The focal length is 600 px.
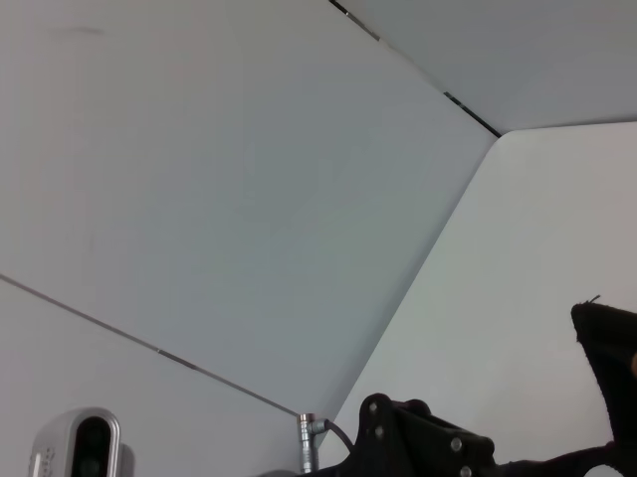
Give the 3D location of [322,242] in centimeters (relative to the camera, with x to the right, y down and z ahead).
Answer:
(-0.3, 0.3, 66.6)

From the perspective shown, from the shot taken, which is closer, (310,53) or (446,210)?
(310,53)

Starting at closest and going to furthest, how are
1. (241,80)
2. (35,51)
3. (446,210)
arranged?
(35,51), (241,80), (446,210)

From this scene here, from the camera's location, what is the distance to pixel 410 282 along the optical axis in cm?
71.2

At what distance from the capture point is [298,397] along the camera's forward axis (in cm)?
67.9

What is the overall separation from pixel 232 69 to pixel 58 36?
6.24 inches

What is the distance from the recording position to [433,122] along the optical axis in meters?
0.696

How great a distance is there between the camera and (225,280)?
631 mm

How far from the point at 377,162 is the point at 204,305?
0.247 metres

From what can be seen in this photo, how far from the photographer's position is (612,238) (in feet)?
1.592

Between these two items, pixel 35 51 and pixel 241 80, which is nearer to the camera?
pixel 35 51

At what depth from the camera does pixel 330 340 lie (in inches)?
26.97

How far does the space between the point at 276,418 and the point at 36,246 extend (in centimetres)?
30.7

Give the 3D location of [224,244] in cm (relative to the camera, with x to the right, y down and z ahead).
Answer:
(-10.5, 0.5, 62.6)

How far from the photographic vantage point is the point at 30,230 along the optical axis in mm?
556

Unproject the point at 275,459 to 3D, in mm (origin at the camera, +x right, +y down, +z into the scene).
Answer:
(-56, 246, 677)

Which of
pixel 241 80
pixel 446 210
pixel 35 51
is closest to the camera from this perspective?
pixel 35 51

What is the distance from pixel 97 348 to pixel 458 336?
13.84 inches

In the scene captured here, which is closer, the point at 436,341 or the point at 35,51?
the point at 35,51

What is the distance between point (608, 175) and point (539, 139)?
128mm

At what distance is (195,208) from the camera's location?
610 millimetres

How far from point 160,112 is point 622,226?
1.388ft

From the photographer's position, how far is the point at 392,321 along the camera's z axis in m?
0.698
